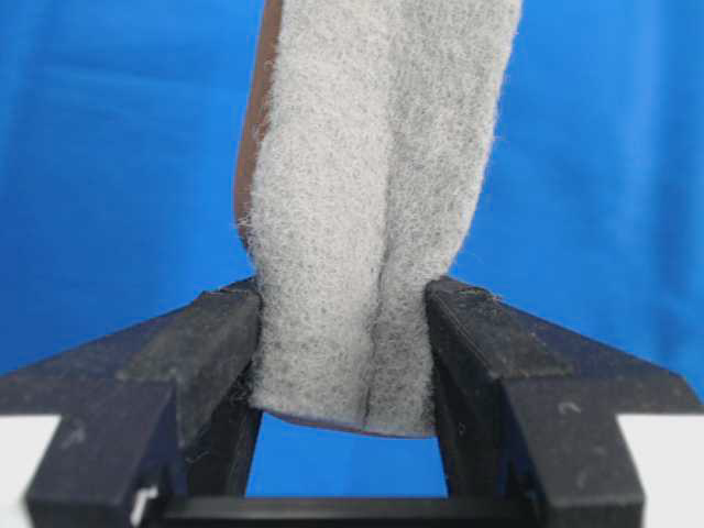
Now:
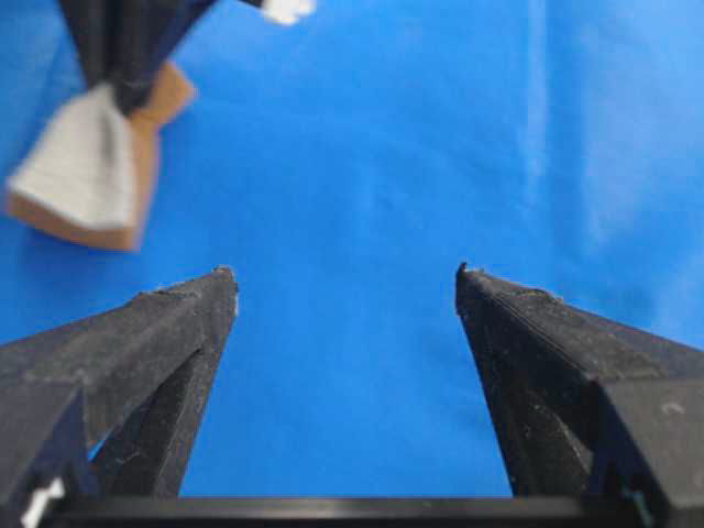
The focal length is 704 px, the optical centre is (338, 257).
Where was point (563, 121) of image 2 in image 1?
[670, 105]
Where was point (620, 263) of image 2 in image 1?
out of view
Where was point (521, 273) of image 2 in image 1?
[610, 312]
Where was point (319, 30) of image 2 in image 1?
out of view
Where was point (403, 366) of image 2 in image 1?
hidden
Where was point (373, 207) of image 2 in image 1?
hidden
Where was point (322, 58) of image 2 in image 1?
hidden
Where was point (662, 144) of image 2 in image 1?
out of view
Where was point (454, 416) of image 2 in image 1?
hidden
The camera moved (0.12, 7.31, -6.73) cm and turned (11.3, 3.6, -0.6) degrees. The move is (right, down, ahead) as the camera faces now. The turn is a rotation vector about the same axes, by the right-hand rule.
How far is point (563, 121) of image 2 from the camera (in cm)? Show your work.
Same point in image 1: (670, 105)
Lens distortion: small
Without the rotation = (670, 105) rotated by (-11.3, -3.6, 0.6) degrees = (612, 251)
Shift in y = 251 - 121 = 130 px
Pixels from centre = 251 - 257 = -6 px
Depth = (focal length · move down - pixels from centre · move ahead) / shift = (704 · 7.31 - (-6) · (-6.73)) / 130 = (5146.24 - 40.38) / 130 = 5105.86 / 130 = 39.3 cm
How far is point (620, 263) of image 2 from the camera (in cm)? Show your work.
Same point in image 1: out of view, so can't triangulate
Estimated depth ≈ 35.7 cm
